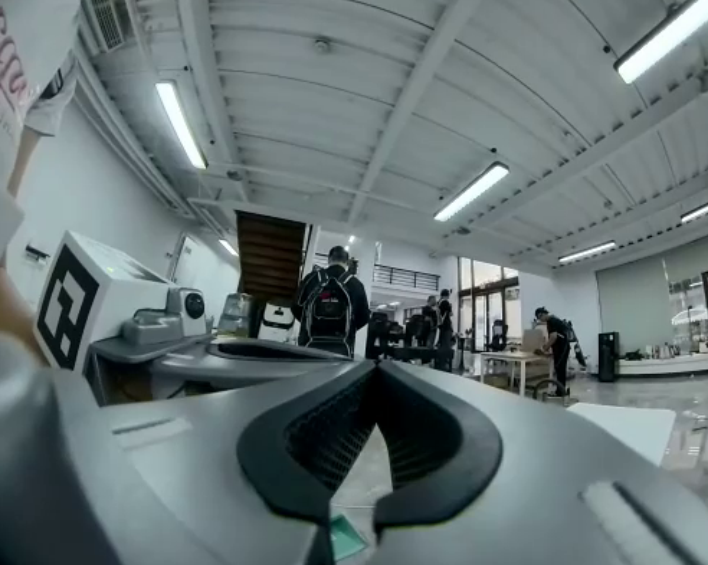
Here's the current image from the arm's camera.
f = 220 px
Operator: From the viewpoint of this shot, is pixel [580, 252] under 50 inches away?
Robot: No.
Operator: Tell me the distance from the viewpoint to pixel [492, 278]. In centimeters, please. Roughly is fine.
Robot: 502 centimeters.
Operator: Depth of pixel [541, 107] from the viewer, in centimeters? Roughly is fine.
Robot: 103 centimeters.
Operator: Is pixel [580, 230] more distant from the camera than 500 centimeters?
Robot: No.
